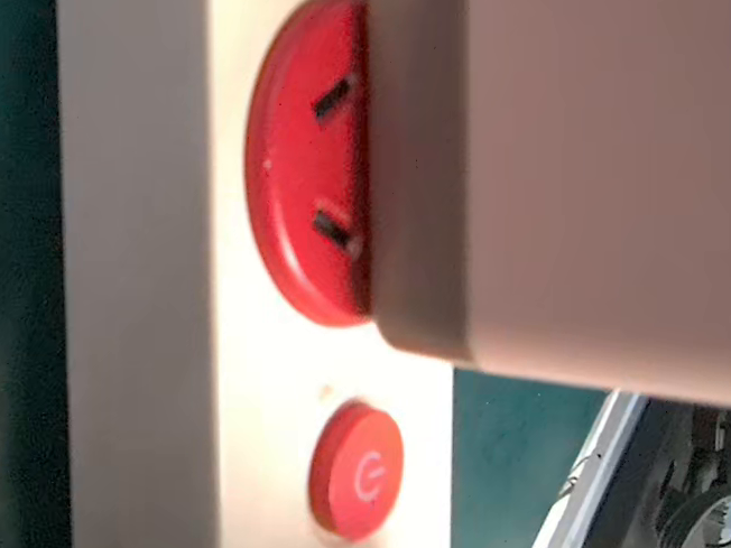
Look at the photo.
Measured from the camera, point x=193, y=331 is 8.0 cm away.
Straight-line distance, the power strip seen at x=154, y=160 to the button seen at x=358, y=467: 4.2 cm.
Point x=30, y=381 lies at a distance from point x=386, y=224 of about 4.9 cm.
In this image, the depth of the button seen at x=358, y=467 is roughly 9.5 cm.
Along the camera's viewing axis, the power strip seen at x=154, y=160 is 7.9 cm out.
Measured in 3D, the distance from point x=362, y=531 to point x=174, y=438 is 2.8 cm.
